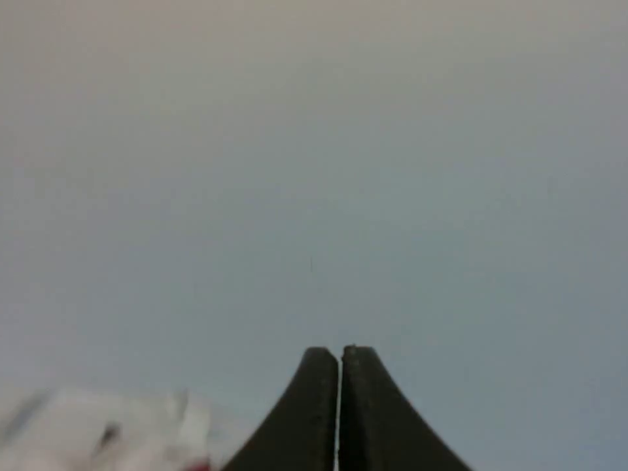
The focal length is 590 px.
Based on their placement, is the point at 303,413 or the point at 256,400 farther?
the point at 256,400

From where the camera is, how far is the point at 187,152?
1.746 feet

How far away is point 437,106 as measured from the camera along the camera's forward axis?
539mm

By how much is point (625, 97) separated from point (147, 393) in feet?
1.803

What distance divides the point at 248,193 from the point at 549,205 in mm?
298

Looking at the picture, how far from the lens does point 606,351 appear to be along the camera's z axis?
665 mm

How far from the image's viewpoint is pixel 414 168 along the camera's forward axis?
21.96 inches

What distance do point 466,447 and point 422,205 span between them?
1.025ft

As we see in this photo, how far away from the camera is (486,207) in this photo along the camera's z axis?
0.579 metres

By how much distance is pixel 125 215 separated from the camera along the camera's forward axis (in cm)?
54.7

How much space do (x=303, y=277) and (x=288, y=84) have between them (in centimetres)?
18.7

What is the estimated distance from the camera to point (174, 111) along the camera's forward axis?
51.8 centimetres

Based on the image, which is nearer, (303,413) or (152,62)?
(303,413)

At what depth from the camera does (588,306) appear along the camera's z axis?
0.638m

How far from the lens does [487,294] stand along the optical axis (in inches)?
24.32

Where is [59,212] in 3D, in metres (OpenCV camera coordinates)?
(-0.227, -0.020, 0.538)

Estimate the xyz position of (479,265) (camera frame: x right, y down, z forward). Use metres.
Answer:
(0.171, 0.031, 0.604)

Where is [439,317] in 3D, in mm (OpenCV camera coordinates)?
(134, 87, 622)

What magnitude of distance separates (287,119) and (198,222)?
12.7cm

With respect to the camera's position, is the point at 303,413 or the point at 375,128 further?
the point at 375,128

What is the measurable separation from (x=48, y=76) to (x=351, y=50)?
0.254 metres
